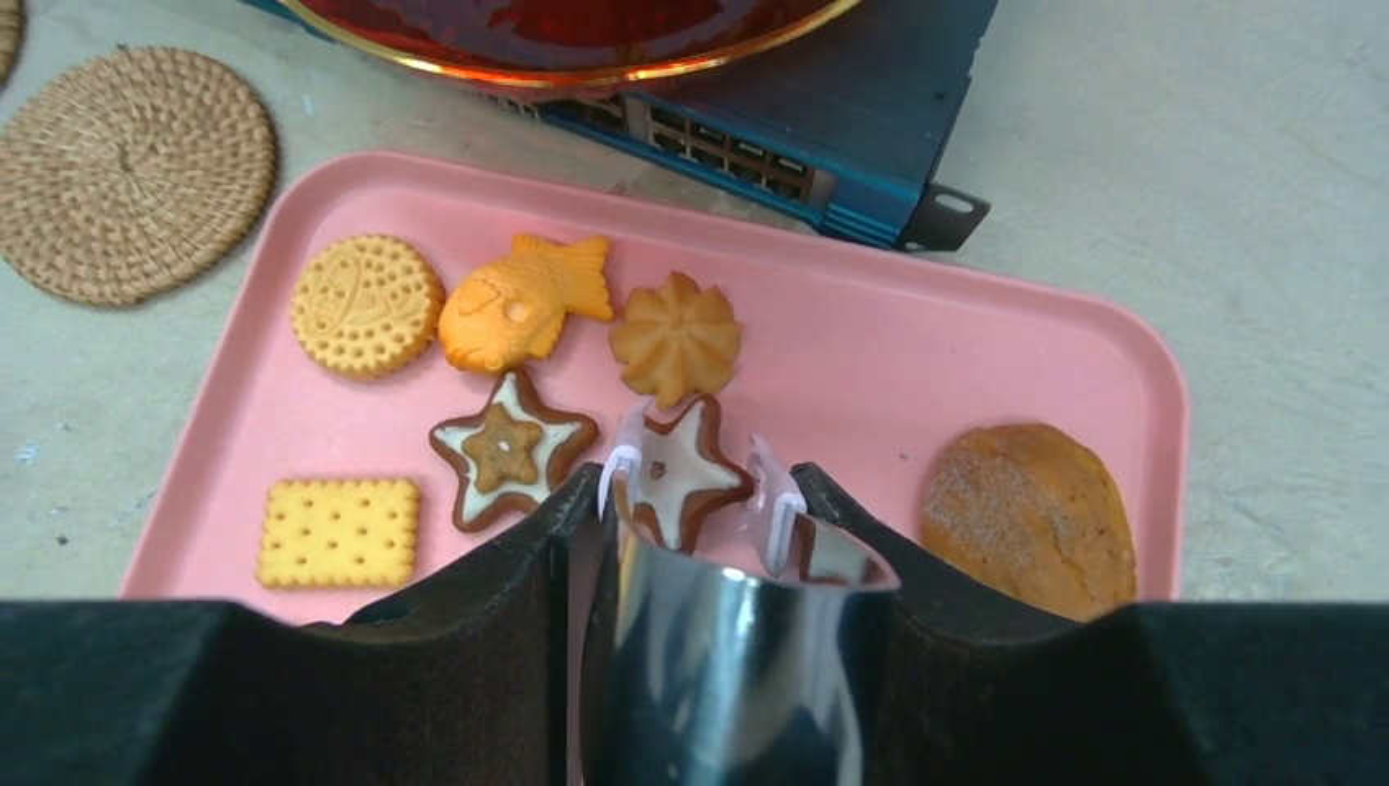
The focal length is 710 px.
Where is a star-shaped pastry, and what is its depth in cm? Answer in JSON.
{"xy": [513, 446], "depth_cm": 21.4}
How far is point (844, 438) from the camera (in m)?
0.230
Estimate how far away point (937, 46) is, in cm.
21.8
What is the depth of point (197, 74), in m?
0.257
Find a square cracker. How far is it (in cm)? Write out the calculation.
Position in the image: (339, 523)
Endpoints: (262, 533), (415, 533)
Size in the image = 415 − 262 = 153 px
True size ≈ 4.7 cm
Distance = focal length × true size ÷ size in the image = 710 × 4.7 ÷ 153 = 21.8 cm
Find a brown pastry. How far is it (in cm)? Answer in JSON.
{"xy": [1024, 523], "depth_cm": 20.1}
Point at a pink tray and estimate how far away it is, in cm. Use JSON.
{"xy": [904, 351], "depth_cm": 23.7}
